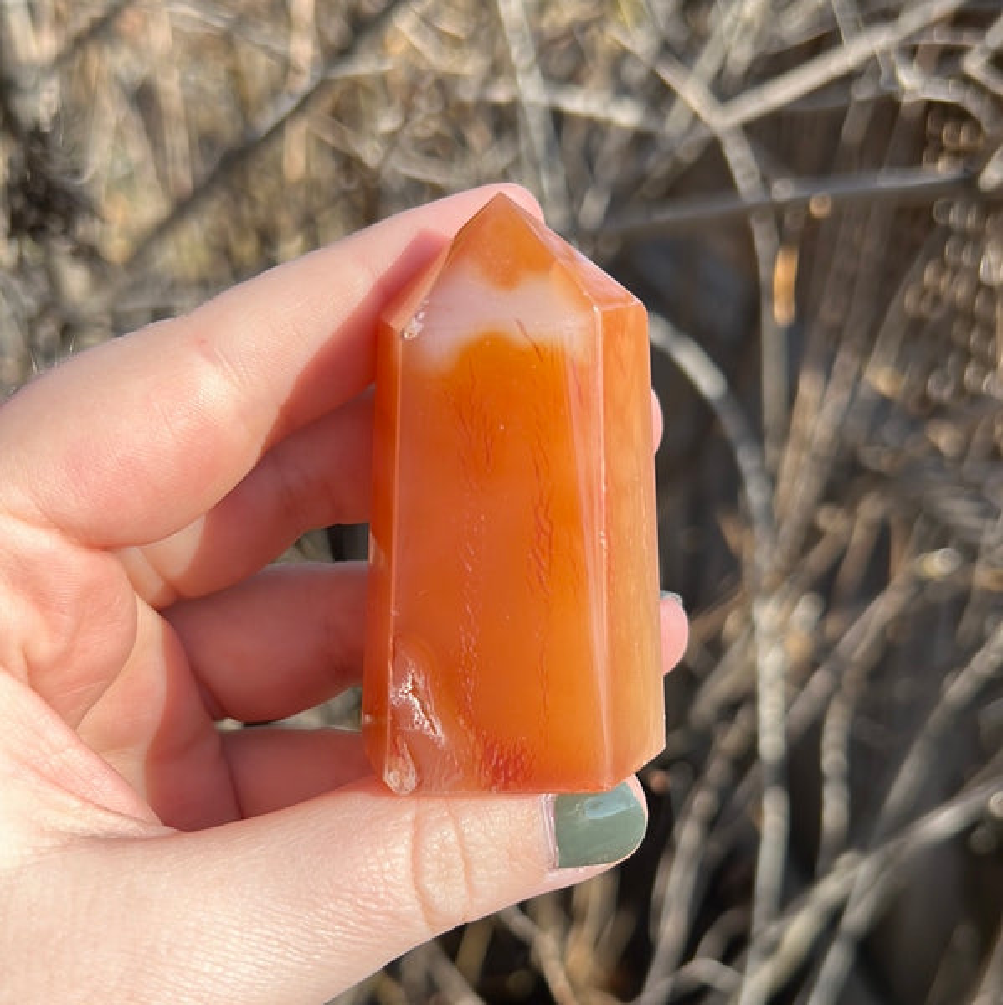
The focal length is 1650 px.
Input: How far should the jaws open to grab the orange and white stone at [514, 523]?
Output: Best guess: 3.7 cm.
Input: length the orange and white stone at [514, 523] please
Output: I'd say 7.7 cm.
